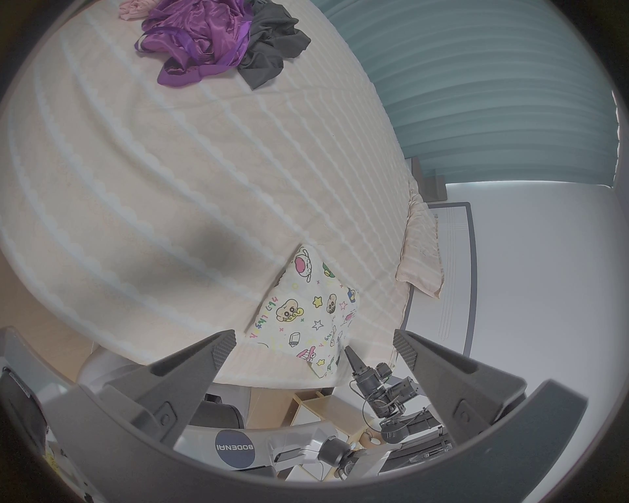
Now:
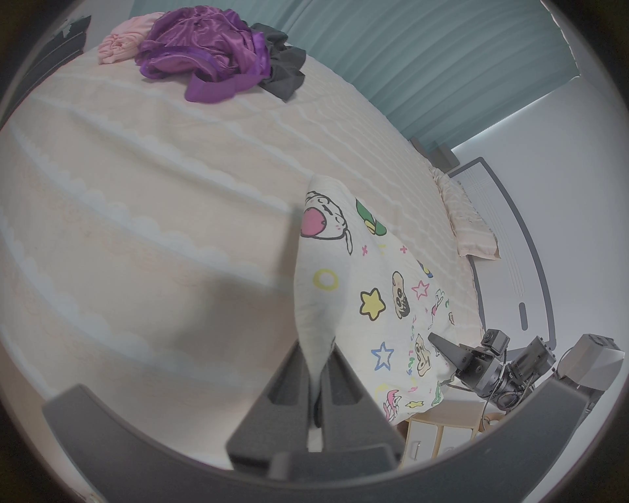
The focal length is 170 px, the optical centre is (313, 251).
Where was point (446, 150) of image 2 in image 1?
[440, 182]
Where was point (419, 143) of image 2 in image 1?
[418, 165]
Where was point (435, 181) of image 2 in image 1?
[410, 205]
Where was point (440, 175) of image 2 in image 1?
[417, 201]
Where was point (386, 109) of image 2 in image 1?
[400, 120]
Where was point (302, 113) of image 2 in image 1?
[262, 104]
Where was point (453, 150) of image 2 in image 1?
[447, 185]
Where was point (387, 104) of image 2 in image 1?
[402, 116]
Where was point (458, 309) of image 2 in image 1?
[361, 324]
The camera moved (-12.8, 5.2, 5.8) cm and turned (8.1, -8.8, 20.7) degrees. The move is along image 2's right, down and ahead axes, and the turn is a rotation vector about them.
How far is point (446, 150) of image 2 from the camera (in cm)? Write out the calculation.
In image 1: (440, 182)
Lens distortion: too large to triangulate
Depth by eye ≈ 123.0 cm
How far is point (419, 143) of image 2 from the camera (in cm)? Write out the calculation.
In image 1: (418, 165)
Lens distortion: too large to triangulate
Depth by eye ≈ 132.4 cm
